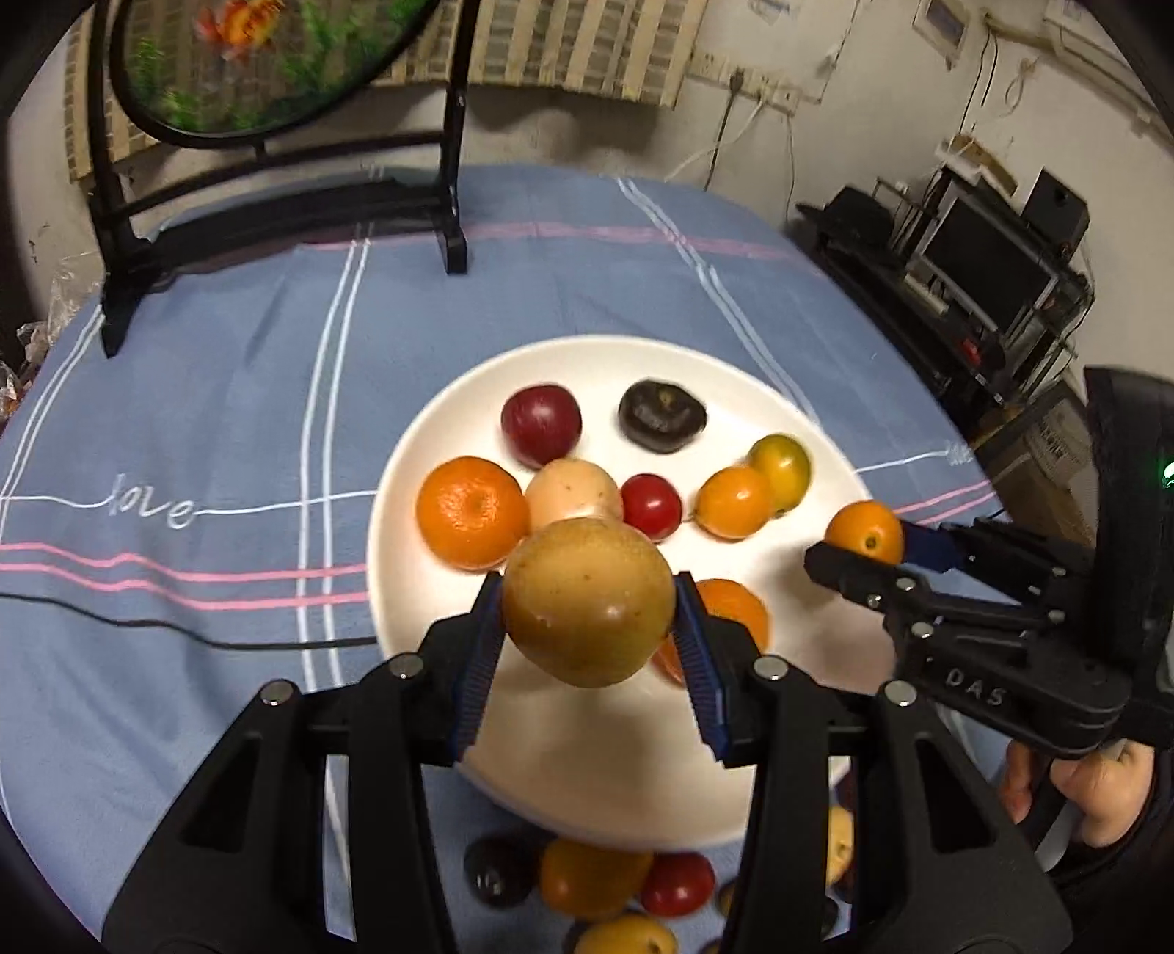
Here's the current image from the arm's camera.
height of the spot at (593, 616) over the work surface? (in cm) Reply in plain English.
Relative to the work surface, the height of the spot at (593, 616) is 8.9 centimeters.
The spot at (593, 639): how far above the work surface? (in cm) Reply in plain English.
Relative to the work surface, the height of the spot at (593, 639) is 8.6 centimeters.
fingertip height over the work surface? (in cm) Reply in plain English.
The tool tip's height over the work surface is 6.2 centimeters.
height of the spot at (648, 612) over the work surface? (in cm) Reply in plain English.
Measured up from the work surface, the spot at (648, 612) is at 8.7 centimeters.
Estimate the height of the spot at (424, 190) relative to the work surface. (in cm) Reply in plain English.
The spot at (424, 190) is 3.8 centimeters above the work surface.
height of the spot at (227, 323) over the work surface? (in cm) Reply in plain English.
Relative to the work surface, the height of the spot at (227, 323) is 0.0 centimeters.
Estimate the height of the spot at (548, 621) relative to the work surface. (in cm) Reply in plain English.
Relative to the work surface, the height of the spot at (548, 621) is 8.5 centimeters.
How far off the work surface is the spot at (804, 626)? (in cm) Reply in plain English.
The spot at (804, 626) is 0.0 centimeters above the work surface.
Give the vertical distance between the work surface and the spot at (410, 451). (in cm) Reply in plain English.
Measured up from the work surface, the spot at (410, 451) is at 3.1 centimeters.
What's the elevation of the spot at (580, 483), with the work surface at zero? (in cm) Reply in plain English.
The spot at (580, 483) is 3.2 centimeters above the work surface.
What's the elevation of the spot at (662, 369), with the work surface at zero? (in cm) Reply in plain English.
Relative to the work surface, the height of the spot at (662, 369) is 1.8 centimeters.
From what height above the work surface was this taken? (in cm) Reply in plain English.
The lens's height over the work surface is 18.7 centimeters.
